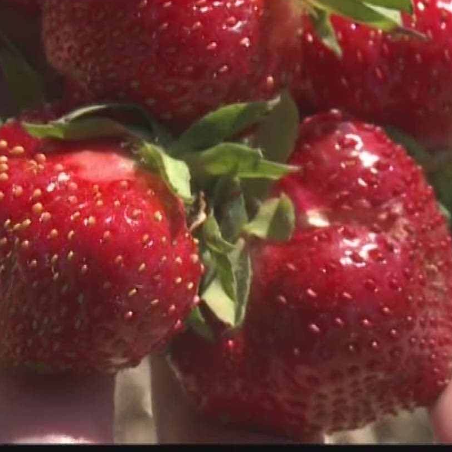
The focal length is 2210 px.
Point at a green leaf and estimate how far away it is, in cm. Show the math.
Location: (225, 275)
Opposite edges: (211, 217), (234, 327)
Apparent span = √((234 − 211)² + (327 − 217)²) = 112 px
Actual span ≈ 1.5 cm
Depth = focal length × actual span ÷ apparent span = 2210 × 1.5 ÷ 112 = 29.6 cm
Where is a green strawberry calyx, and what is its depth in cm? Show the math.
Location: (189, 169)
Opposite edges: (3, 73), (291, 231)
Apparent span = √((291 − 3)² + (231 − 73)²) = 328 px
Actual span ≈ 4.3 cm
Depth = focal length × actual span ÷ apparent span = 2210 × 4.3 ÷ 328 = 29.0 cm
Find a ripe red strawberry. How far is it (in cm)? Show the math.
Location: (336, 298)
Opposite edges: (269, 433), (404, 150)
Apparent span = √((404 − 269)² + (433 − 150)²) = 314 px
Actual span ≈ 4.1 cm
Depth = focal length × actual span ÷ apparent span = 2210 × 4.1 ÷ 314 = 28.9 cm
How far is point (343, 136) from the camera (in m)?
0.30
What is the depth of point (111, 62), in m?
0.29
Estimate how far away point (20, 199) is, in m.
0.27
